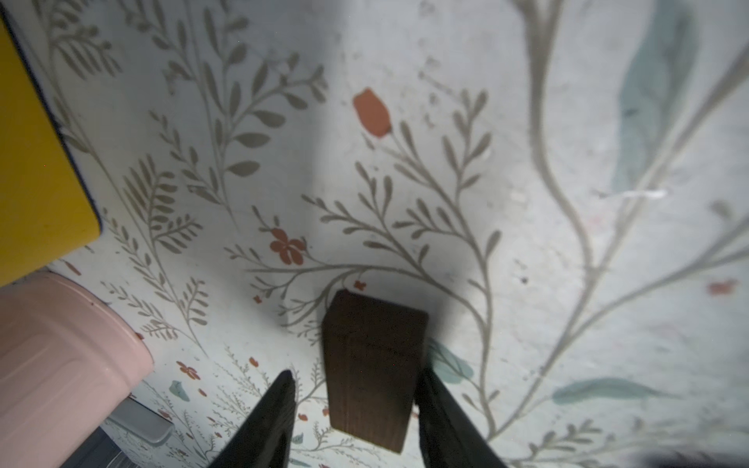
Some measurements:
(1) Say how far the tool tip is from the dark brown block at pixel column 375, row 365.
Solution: 2.5cm
